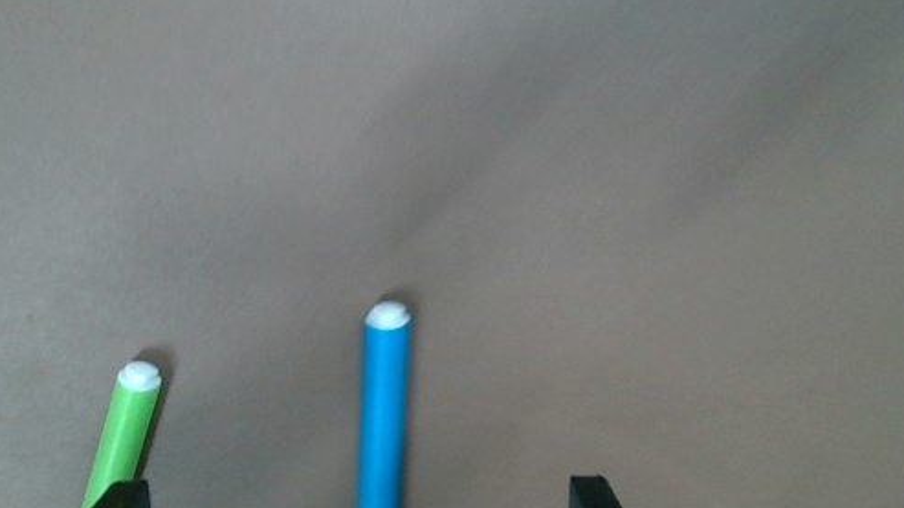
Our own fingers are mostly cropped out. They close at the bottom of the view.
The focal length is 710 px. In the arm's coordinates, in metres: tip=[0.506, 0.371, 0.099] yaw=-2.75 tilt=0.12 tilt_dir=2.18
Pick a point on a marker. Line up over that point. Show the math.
Marker: pixel (389, 321)
Going straight down, the gripper lands at: (367, 345)
Offset right in the picture ≈ 0.008 m
Offset up in the picture ≈ 0.009 m
Picture right, in the arm's axes = (cos(yaw), sin(yaw)) = (cos(-2.75), sin(-2.75)) = (-0.924, -0.382)
Picture up, in the arm's axes = (-sin(yaw), cos(yaw)) = (0.382, -0.924)
Move = offset right × picture right + offset up × picture up = 0.008 × (-0.924, -0.382) + 0.009 × (0.382, -0.924) = (-0.004, -0.011) m
Target = tip + move = (0.506, 0.371) + (-0.004, -0.011) = (0.502, 0.360) m
Distance to move = √((-0.004)² + (-0.011)²) = 0.012 m
Lined up to begin with (within 0.02 m)? 0.012 < 0.02, so yes
